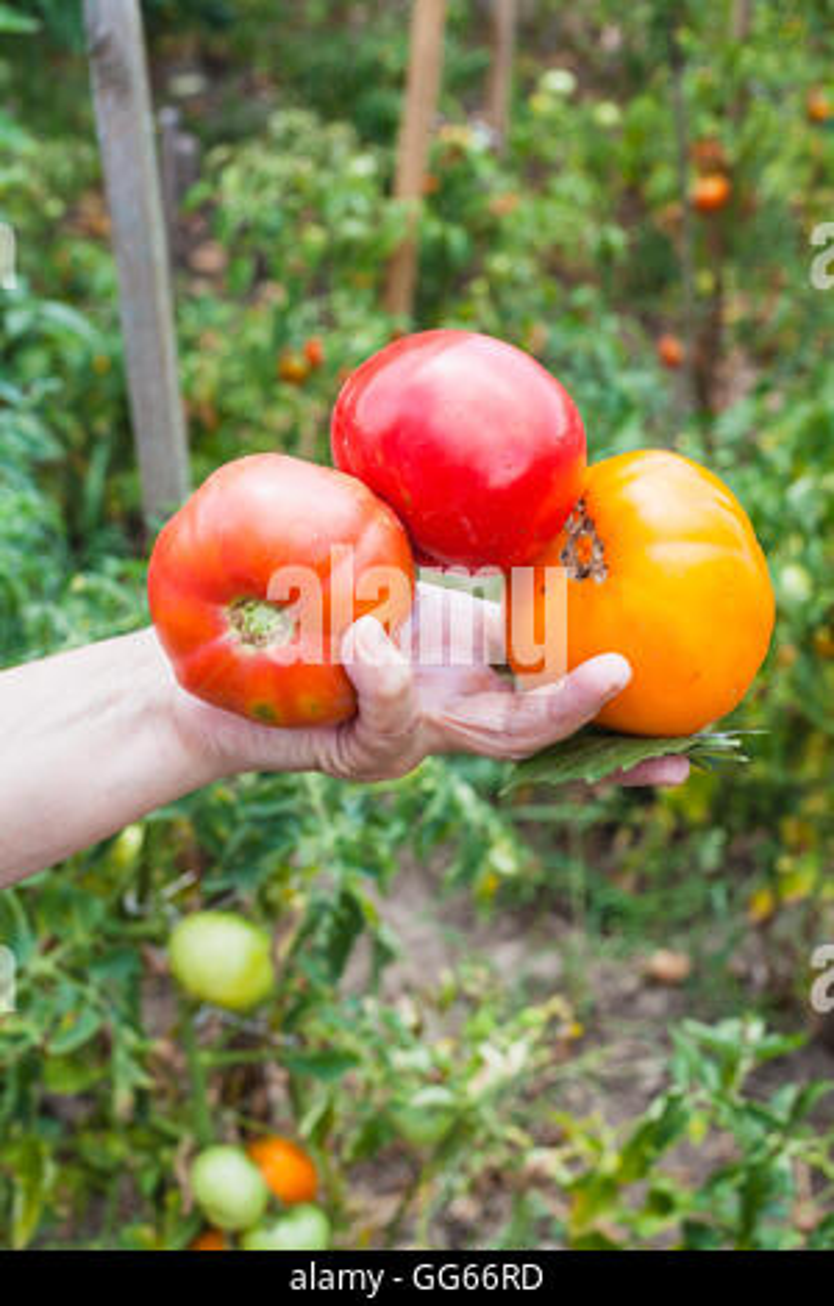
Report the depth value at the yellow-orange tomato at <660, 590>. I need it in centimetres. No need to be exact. Around 71 centimetres.
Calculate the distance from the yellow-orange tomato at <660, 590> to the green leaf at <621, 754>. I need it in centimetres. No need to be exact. Around 6 centimetres.
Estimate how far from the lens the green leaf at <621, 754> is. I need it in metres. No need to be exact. Around 0.71 metres.
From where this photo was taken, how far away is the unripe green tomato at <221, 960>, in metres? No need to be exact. Around 0.84 metres.
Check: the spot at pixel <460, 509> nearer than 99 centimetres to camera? Yes.
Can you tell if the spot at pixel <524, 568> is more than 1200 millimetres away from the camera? No.
